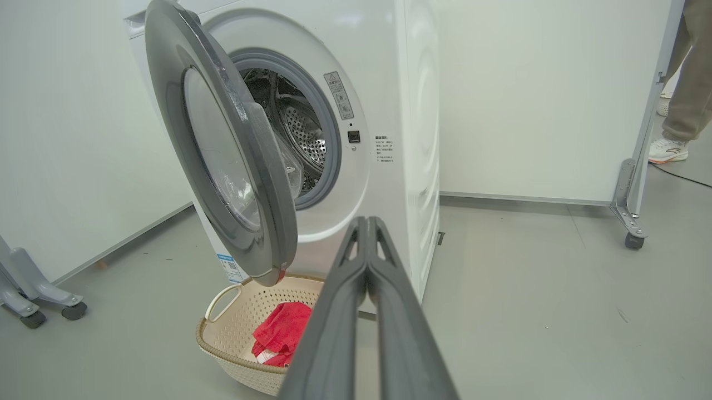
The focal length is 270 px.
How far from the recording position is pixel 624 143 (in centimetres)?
73.9

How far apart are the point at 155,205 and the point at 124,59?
586mm

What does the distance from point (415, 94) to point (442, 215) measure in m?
0.677

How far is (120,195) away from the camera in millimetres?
1030

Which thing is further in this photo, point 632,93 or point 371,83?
point 632,93

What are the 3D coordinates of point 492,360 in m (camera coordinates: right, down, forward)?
(0.276, 0.280, 0.540)

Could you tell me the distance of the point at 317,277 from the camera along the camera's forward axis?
0.641 metres

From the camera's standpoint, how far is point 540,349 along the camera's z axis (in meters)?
0.544

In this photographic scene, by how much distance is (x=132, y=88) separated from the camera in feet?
3.461

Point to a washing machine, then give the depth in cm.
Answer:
(411, 139), 46.7 cm

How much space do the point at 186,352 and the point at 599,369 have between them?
2.913 feet

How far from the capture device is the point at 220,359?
0.501 meters

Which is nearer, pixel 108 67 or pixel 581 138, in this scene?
pixel 581 138

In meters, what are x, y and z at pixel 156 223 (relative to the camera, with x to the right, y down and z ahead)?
(-0.858, 0.005, 1.157)

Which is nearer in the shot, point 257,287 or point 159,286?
point 257,287

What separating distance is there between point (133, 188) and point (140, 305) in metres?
0.517

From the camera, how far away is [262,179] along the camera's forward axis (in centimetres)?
30.1

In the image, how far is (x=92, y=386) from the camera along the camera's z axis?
58.6 cm
